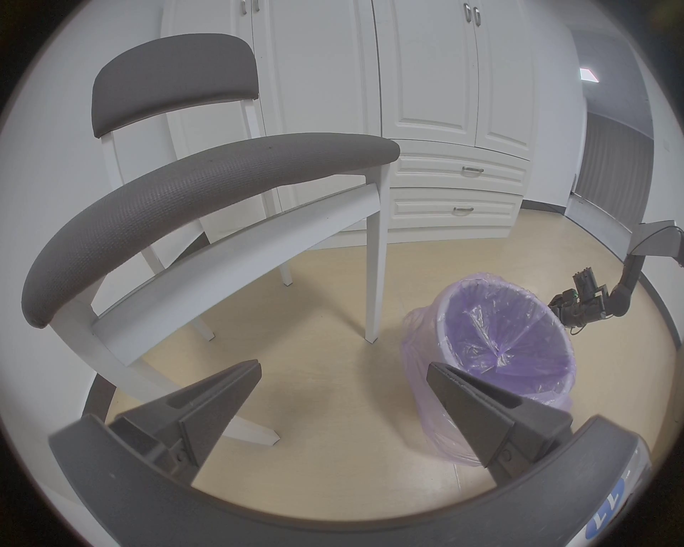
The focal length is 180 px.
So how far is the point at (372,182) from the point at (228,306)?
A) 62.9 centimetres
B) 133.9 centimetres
A
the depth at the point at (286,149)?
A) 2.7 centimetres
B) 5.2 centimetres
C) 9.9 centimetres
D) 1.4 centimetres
C
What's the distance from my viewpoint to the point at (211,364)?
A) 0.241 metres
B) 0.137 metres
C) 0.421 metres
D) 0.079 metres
C
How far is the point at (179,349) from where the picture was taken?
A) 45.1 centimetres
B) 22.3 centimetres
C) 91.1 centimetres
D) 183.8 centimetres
A
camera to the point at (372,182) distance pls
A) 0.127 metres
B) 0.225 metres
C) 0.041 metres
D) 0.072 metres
B
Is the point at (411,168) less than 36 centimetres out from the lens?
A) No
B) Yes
A
